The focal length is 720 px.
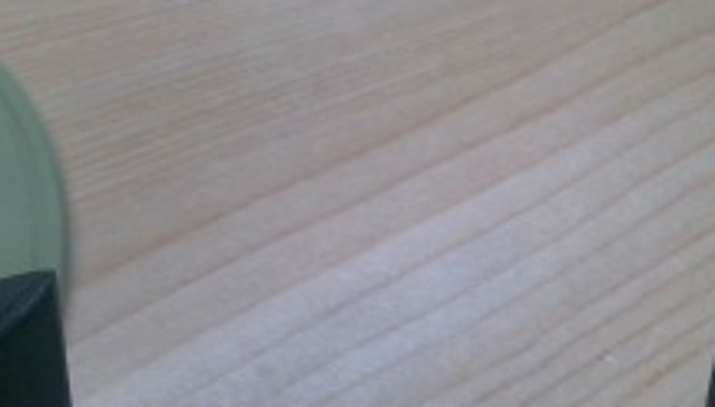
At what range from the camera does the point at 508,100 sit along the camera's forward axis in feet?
0.59

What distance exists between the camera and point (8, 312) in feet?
0.25

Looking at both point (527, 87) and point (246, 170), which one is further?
point (527, 87)

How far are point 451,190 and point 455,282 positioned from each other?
0.076 feet

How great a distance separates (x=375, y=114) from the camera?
0.17 metres

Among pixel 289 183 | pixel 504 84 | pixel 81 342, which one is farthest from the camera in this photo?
pixel 504 84

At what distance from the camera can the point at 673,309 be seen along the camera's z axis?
160 mm

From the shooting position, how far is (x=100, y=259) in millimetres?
143

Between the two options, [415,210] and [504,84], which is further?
[504,84]

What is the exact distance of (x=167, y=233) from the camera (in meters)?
0.15

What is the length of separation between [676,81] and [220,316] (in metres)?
0.13

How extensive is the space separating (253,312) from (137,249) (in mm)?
27

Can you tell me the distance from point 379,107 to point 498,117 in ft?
0.10

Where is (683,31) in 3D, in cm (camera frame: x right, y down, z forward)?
(8.8, -4.6, 20.4)

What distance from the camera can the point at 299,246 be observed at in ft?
0.50

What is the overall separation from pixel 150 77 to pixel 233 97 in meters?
0.02

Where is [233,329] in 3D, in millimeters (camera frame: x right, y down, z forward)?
(-25, 25, 141)

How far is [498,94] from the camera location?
0.18 metres

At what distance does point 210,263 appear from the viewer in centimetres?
14.7

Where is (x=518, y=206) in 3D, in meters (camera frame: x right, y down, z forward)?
(0.036, 0.001, 0.166)

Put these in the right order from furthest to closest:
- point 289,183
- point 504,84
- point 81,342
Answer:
point 504,84 → point 289,183 → point 81,342

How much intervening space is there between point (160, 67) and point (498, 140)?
0.08 m

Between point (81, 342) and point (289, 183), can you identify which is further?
point (289, 183)
